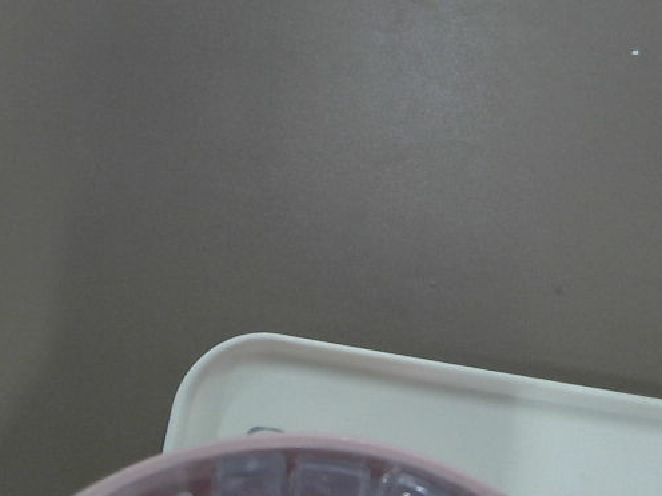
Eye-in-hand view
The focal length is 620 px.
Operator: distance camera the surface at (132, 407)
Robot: 24.5cm.
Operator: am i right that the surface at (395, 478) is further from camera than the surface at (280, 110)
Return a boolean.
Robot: False
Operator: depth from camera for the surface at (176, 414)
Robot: 23.3cm.
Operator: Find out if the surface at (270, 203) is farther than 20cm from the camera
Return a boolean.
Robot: True
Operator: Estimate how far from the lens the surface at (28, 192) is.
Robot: 26.1cm.
